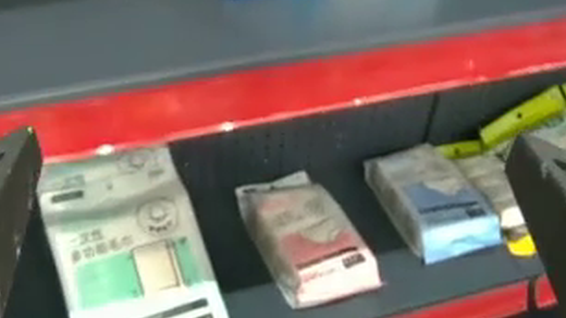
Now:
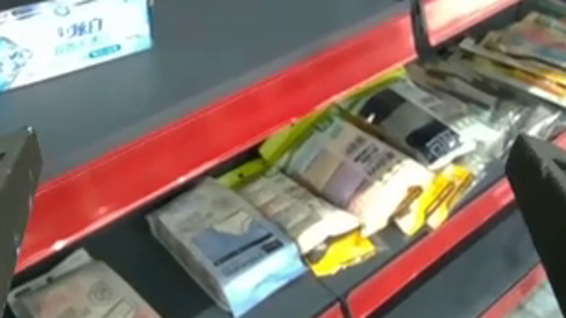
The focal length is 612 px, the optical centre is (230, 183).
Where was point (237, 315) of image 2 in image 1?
[428, 261]
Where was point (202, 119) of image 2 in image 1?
[477, 41]
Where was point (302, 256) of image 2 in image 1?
[501, 229]
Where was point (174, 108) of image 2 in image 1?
[457, 26]
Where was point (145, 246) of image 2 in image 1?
[356, 186]
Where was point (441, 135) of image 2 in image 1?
out of view
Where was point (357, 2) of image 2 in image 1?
out of view
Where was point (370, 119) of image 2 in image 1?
out of view
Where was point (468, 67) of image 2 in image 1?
out of view
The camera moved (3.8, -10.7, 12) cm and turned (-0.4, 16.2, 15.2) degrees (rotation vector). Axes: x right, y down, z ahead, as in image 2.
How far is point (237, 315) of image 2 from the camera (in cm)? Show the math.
Match in image 1: (428, 261)
Lens distortion: small
Corrected for the turn = (428, 261) rotated by (0.4, -16.2, -15.2) degrees = (262, 223)
Shift in y = 223 − 315 = -92 px
Pixels from centre = 223 − 183 = 40 px
Depth = (focal length × move down − pixels from centre × move ahead) / shift = (612 × (-10.7) − 40 × 12) / (-92) = (-6548.4 − 480) / (-92) = -7028.4 / (-92) = 76.4 cm
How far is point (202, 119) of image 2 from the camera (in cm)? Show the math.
Match in image 1: (477, 41)
Lens distortion: small
Corrected for the turn = (477, 41) rotated by (0.4, -16.2, -15.2) degrees = (251, 11)
Shift in y = 11 − 119 = -108 px
Pixels from centre = 11 − 183 = -172 px
Depth = (focal length × move down − pixels from centre × move ahead) / shift = (612 × (-10.7) − (-172) × 12) / (-108) = (-6548.4 − (-2064)) / (-108) = -4484.4 / (-108) = 41.5 cm
